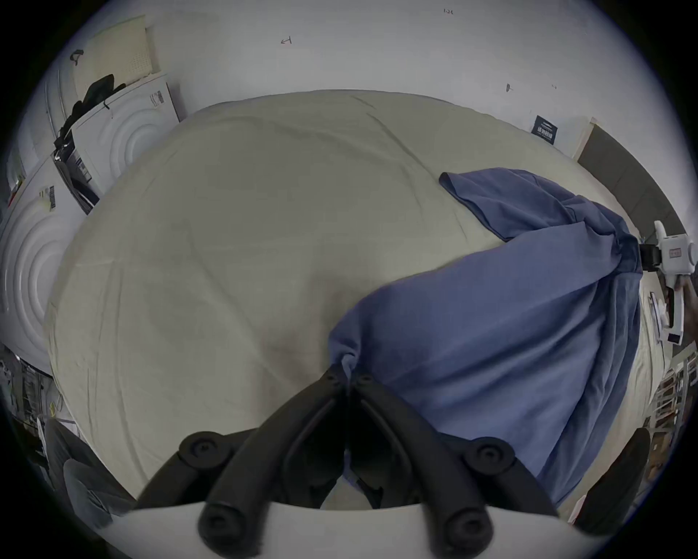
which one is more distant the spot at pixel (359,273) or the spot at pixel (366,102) I'd go with the spot at pixel (366,102).
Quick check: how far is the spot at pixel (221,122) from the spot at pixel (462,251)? 25.2 inches
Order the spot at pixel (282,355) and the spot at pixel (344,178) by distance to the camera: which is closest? The spot at pixel (282,355), it seems.
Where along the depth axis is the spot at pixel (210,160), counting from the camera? It's roughly 9.6 inches from the lens.
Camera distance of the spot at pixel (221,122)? Depth: 14.9 inches.
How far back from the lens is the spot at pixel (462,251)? Approximately 6.0 inches.
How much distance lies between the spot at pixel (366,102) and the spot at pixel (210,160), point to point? They're about 16.7 inches apart.
